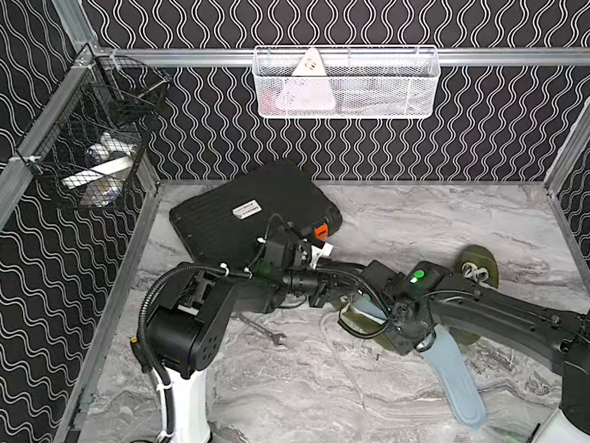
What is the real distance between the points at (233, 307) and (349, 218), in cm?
61.4
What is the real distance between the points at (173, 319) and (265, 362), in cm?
40.3
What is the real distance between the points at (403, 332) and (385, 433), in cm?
25.3
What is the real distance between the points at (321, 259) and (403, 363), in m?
0.285
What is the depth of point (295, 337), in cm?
93.5
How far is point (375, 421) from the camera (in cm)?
82.5
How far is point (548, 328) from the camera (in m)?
0.485
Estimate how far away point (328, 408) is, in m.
0.842
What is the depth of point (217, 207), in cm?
107.9
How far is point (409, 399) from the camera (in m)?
0.854
